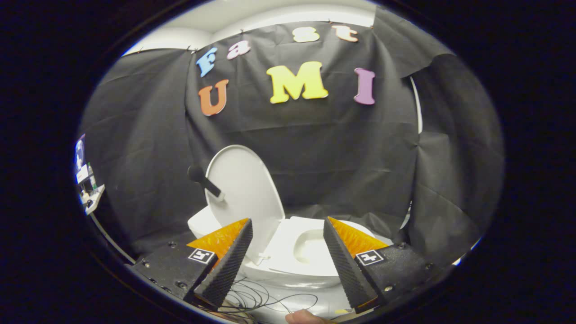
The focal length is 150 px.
Looking at this photo, what's the depth of the white toilet at pixel 288,265?

About 0.374m.

Checking: how far is the seat at pixel 284,248 from my camera right now?

About 0.467m.

Range to the toilet lid at pixel 243,189?

About 0.476m.

Checking: how far is the seat at pixel 284,248 from the short black handle at pixel 204,180?

About 0.402m.

Could you check which is nearer to the camera, the black cloth wall at pixel 341,148 or the short black handle at pixel 204,180?

The short black handle.

Okay, how far behind point 205,227 does point 317,65 sit?

About 0.434m.

What is the distance between the camera and point 186,227?

About 1.021m.

